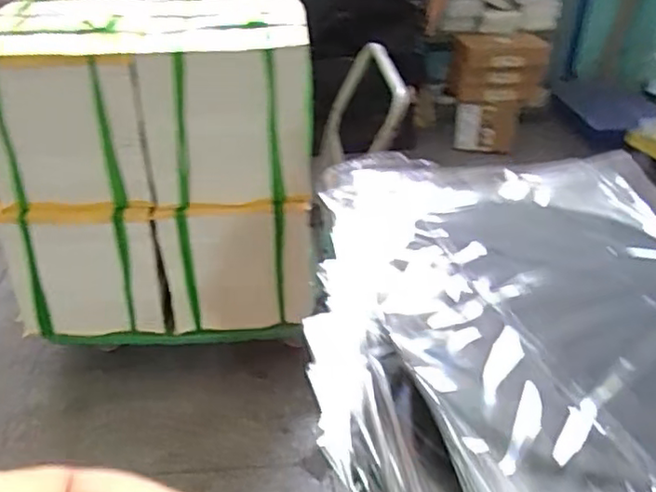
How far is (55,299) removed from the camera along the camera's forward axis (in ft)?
5.16

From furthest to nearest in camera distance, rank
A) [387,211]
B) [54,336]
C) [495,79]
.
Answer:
[495,79]
[54,336]
[387,211]

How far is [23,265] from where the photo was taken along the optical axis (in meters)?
1.54

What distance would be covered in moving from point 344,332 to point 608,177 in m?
0.27

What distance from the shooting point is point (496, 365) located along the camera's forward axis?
36.4 centimetres

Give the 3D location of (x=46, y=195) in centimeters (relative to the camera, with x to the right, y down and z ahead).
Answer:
(-66.2, -11.7, 140.9)

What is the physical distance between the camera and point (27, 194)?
1.40 meters

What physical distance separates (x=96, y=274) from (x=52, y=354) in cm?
44.5

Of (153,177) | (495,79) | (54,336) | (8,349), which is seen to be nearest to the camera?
(153,177)

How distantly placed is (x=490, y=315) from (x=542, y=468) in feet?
0.33

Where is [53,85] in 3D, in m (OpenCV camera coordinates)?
(-0.588, -0.343, 1.262)

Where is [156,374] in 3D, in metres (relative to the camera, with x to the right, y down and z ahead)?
(-0.497, 0.367, 1.808)

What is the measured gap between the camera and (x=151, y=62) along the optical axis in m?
1.26

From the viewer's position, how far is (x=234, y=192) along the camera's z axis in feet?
4.79

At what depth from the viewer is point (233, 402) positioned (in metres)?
1.73

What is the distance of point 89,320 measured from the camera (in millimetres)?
1611

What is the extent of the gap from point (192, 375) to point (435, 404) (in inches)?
60.48

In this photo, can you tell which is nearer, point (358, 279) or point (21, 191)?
point (358, 279)

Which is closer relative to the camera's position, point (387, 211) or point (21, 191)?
point (387, 211)

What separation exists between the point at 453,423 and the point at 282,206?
45.76 inches

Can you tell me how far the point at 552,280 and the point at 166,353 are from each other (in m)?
1.57

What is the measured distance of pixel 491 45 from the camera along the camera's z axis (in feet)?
8.82

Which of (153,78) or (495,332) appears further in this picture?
(153,78)
